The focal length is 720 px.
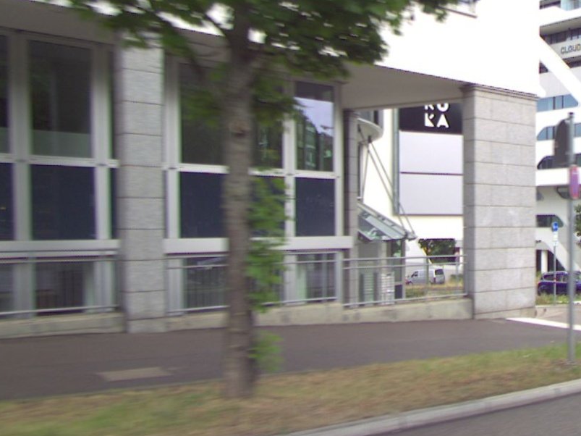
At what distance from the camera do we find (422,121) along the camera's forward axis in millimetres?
27848

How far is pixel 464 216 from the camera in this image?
15701mm

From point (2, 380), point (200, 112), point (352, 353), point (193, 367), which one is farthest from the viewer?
point (352, 353)

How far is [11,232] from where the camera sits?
502 inches

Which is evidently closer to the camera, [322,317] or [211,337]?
[211,337]

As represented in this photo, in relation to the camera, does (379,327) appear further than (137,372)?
Yes

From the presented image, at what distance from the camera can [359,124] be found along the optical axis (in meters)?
22.7

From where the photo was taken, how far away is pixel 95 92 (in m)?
13.5

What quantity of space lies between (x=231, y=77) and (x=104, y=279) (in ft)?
19.3

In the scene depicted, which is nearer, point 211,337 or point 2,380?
point 2,380

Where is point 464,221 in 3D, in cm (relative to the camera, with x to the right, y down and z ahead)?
(388, 6, 1568)

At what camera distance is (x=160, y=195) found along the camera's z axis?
11.9 meters

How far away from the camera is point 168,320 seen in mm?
11992

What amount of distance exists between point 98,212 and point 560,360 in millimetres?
8504

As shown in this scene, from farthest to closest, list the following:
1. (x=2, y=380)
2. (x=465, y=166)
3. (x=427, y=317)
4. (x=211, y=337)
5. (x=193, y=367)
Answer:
(x=465, y=166), (x=427, y=317), (x=211, y=337), (x=193, y=367), (x=2, y=380)

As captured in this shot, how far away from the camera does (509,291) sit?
15951 millimetres

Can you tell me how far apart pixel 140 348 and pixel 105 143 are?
4.61 meters

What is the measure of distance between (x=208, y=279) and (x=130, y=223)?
26.4 ft

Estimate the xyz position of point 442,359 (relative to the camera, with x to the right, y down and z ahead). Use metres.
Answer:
(1.96, 1.76, 9.06)

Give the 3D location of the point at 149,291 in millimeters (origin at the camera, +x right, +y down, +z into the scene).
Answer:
(-2106, 1107, 11757)

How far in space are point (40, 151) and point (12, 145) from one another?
1.35ft

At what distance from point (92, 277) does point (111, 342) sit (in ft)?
4.78

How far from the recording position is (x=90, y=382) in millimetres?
8088
